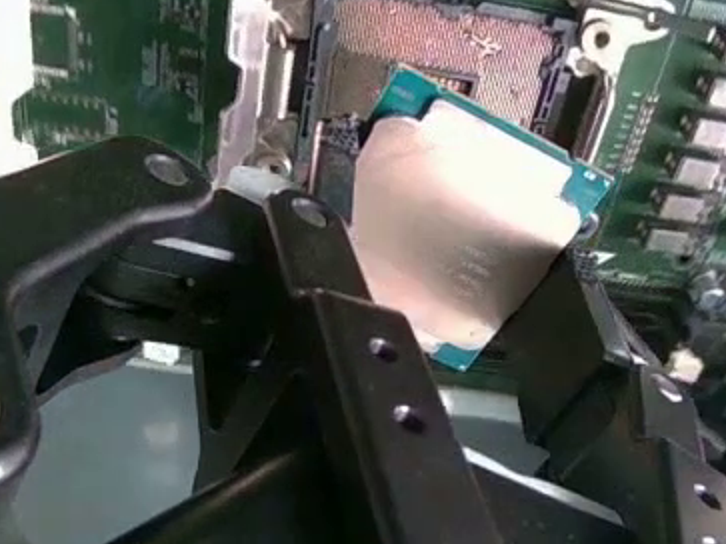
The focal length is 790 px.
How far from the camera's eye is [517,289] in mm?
155

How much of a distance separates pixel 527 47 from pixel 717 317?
0.333 feet

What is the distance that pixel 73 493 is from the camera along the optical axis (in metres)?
0.197

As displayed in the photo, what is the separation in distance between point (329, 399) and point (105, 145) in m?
0.048

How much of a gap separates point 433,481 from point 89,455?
0.519 ft

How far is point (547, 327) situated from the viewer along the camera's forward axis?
14.5cm

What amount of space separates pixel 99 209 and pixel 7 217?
0.035 feet

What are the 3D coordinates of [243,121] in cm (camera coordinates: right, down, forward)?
(-2.8, -3.5, 18.6)

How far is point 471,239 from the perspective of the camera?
5.86 inches

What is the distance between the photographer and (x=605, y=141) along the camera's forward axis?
0.643 ft

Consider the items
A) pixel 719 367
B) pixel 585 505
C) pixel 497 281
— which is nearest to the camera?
pixel 585 505

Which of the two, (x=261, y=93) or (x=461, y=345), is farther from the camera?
(x=261, y=93)

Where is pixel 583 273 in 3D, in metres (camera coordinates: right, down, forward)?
(0.041, 0.000, 0.145)

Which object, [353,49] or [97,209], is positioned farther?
[353,49]

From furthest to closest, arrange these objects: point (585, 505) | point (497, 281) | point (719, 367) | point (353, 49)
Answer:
1. point (719, 367)
2. point (353, 49)
3. point (497, 281)
4. point (585, 505)

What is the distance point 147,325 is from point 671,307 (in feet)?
0.528

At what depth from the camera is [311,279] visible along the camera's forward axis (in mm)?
98

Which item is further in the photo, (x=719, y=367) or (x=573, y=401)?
(x=719, y=367)

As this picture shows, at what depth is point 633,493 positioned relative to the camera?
3.83 inches

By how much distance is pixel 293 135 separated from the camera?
7.68 inches

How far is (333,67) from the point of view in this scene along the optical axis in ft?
0.607

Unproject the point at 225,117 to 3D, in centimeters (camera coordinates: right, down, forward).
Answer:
(-3.1, -3.5, 18.2)
